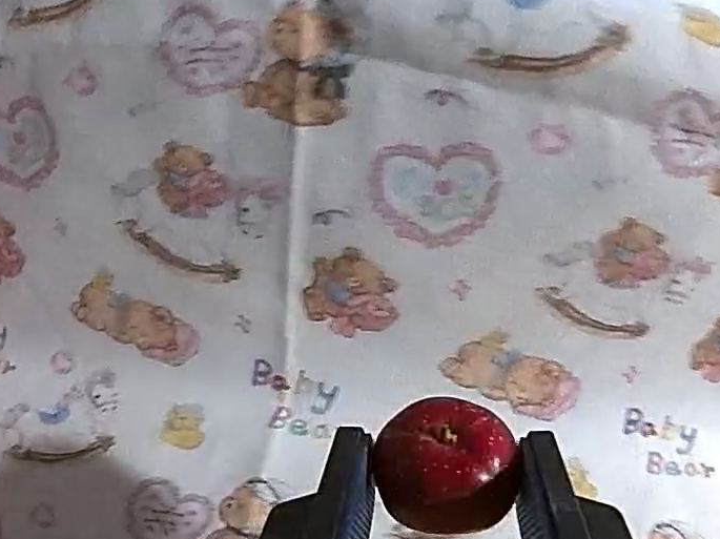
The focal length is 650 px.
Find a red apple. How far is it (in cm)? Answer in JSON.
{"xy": [446, 462], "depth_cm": 11.4}
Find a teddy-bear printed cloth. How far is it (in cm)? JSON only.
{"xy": [337, 166], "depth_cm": 17.4}
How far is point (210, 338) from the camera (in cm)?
20.9
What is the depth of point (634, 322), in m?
0.204
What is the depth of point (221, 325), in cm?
20.6
